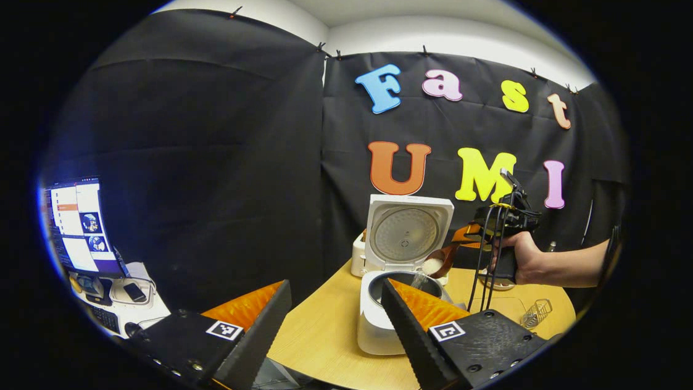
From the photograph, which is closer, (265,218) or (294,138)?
(265,218)

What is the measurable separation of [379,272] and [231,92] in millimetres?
888

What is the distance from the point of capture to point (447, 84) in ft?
2.593

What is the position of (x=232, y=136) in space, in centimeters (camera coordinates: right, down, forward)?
(-42.6, -25.0, 61.9)

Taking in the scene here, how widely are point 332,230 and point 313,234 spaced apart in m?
0.109

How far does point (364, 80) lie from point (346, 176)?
2.071ft

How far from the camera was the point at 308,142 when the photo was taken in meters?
0.932

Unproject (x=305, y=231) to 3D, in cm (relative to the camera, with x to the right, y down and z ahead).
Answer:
(-21.0, 21.1, 96.7)

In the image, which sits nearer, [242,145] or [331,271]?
[242,145]

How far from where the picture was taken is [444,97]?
31.99 inches

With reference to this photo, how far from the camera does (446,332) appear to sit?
59 millimetres

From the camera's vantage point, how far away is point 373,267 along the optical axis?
1.831ft

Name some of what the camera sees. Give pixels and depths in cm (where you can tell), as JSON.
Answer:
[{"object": "white rice cooker", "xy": [375, 331], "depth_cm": 29.0}, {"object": "wire basket", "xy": [537, 313]}, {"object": "monitor", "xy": [76, 226]}, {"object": "wooden spoon", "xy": [440, 261]}]

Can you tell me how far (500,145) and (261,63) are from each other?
4.003ft

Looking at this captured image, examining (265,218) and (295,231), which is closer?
(265,218)

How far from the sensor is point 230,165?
633 millimetres

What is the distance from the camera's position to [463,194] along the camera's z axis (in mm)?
837

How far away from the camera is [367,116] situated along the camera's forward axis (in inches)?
37.65
